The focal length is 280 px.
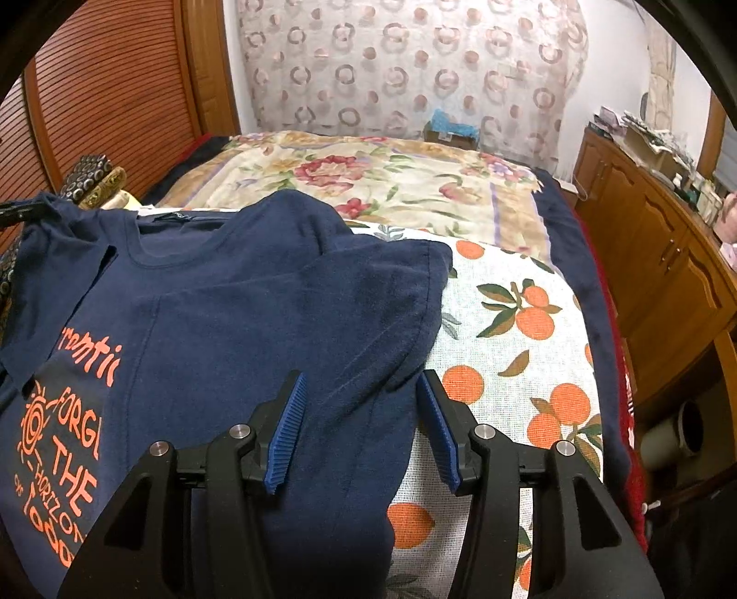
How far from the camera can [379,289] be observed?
0.149 m

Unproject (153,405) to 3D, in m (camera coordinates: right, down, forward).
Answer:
(-0.110, 0.053, 0.113)

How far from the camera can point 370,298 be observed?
0.148 meters

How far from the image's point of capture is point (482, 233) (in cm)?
66.4

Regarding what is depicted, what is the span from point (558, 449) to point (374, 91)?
2008mm

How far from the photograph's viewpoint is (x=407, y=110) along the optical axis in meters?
1.510

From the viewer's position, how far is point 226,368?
13.1 cm

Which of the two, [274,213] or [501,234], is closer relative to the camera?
[274,213]

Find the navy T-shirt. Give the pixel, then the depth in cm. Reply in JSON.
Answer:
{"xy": [258, 314], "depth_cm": 15.4}

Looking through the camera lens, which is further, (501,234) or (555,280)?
(501,234)

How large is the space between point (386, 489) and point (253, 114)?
2.437 meters

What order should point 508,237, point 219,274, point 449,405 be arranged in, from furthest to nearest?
point 508,237 > point 219,274 > point 449,405

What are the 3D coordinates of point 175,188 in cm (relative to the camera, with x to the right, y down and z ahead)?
(-68.6, -43.6, 81.9)

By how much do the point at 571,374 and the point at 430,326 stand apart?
3.53 inches

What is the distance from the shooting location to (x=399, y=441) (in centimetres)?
11.0

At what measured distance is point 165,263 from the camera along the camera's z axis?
191 millimetres

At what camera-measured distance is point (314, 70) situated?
1405 millimetres

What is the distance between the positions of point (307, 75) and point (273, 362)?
6.880ft
